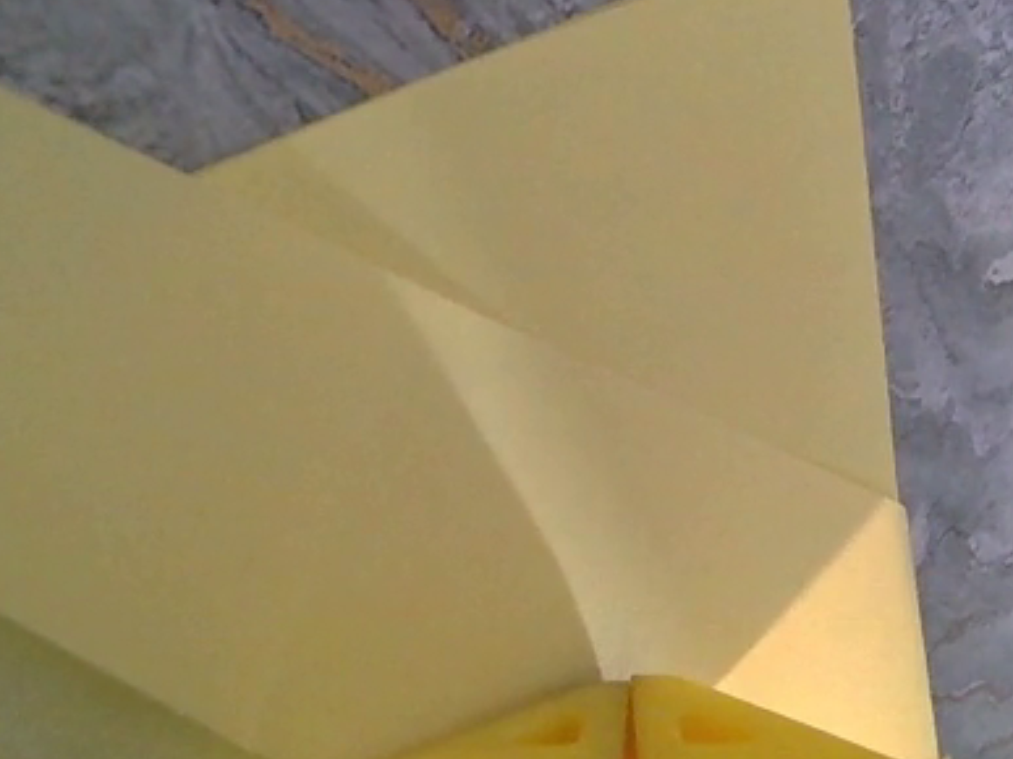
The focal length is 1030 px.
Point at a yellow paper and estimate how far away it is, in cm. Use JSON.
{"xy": [297, 495], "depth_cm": 6.7}
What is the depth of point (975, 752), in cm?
14.8
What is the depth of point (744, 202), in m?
0.089
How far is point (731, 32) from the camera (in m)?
0.084
